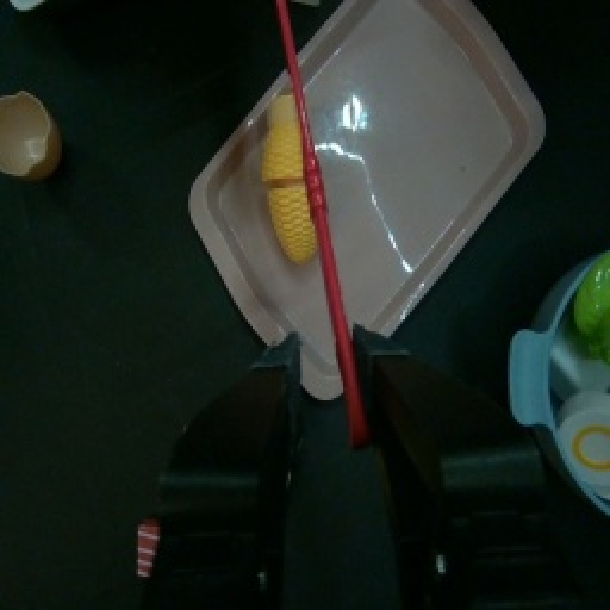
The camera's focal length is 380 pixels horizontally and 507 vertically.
From the viewpoint of this photo, the pink tray at (442, 167) is 280 millimetres away.
The depth of the spot at (189, 270) is 285 millimetres.
In this image, the depth of the spot at (372, 503) is roughly 264 millimetres.
The range from the camera to the spot at (106, 399) is 280 millimetres.
From the look of it, the spot at (256, 27) is 299 millimetres from the camera.
A string stretched from the spot at (106, 399) to the pink tray at (442, 167) would measure 285 millimetres.
The direct distance between the spot at (51, 225) and the spot at (337, 182) works out to 227 millimetres.
The spot at (337, 182) lies at roughly 284 millimetres from the camera.
